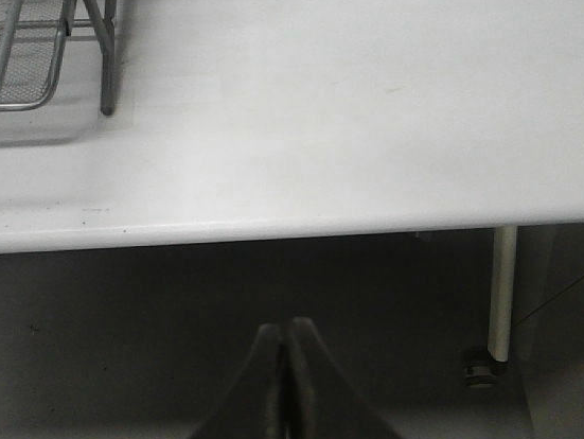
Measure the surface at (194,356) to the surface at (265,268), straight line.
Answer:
24.5 centimeters
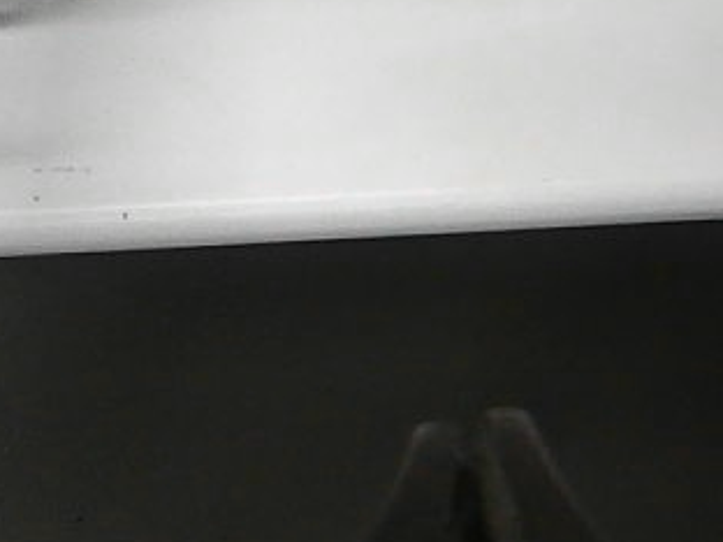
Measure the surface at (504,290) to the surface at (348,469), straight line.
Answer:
24.0 centimeters
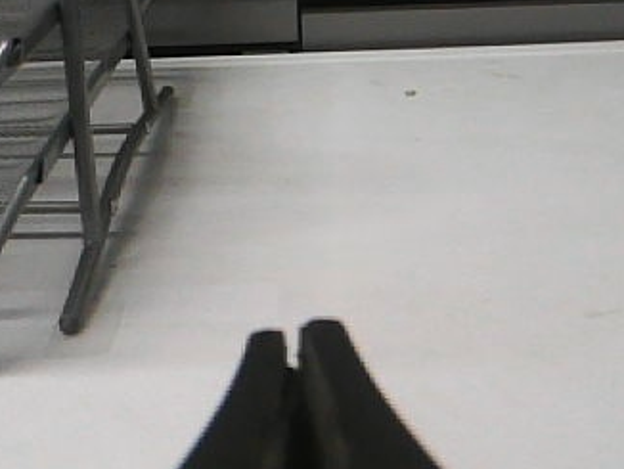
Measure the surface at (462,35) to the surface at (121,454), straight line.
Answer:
47.4 centimeters
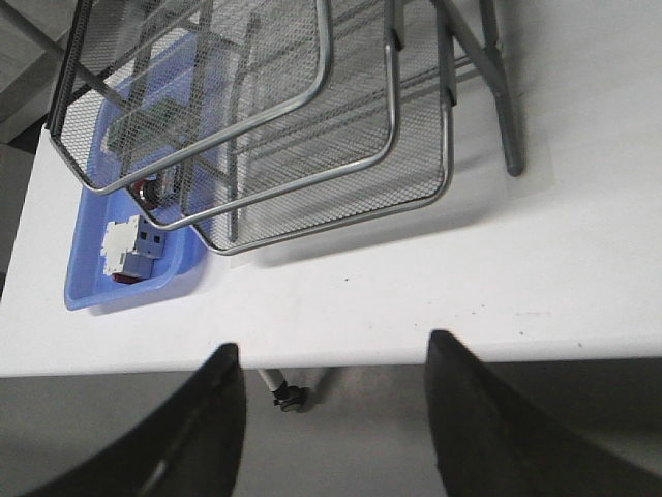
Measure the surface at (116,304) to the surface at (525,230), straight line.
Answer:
49.5 centimeters
